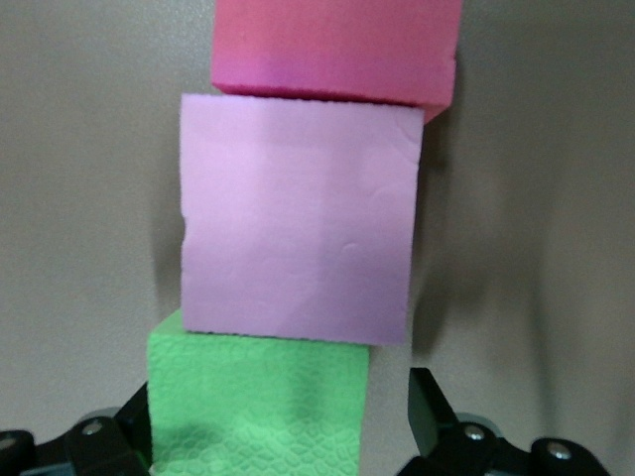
In terms of distance to the camera, which is greater: the spot at <476, 362> or the spot at <323, 314>? Tell me briefly.
Answer: The spot at <476, 362> is more distant.
Would you say the spot at <76, 85> or the spot at <326, 123> is farther from the camera? Tell me briefly.
Answer: The spot at <76, 85>.
Work out how far the green block at pixel <259, 407> is from the camera's viewpoint. Tell me briefly.
Answer: Looks like 106 mm.
Estimate depth: the spot at <142, 450>. Tell me briefly.
Answer: Approximately 115 mm.
For this image, determine the depth of the spot at <116, 267>. Tell me briefly.
Answer: The camera is 158 mm from the spot at <116, 267>.
depth of the spot at <508, 334>
Tell me briefly.
Answer: The spot at <508, 334> sits about 163 mm away.
